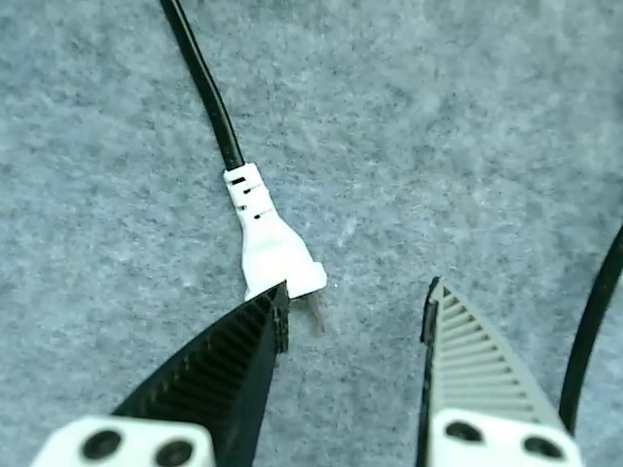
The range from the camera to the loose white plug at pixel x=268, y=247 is 12.7 cm.
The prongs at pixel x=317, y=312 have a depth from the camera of 13.6 cm.
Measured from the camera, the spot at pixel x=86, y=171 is 12.3 cm away.
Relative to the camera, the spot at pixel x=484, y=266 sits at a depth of 13.4 cm.
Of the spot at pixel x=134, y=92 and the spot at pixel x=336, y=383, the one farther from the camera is the spot at pixel x=336, y=383.
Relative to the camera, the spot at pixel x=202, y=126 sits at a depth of 12.2 cm.
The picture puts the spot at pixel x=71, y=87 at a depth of 11.8 cm.
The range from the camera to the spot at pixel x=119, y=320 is 13.4 cm.
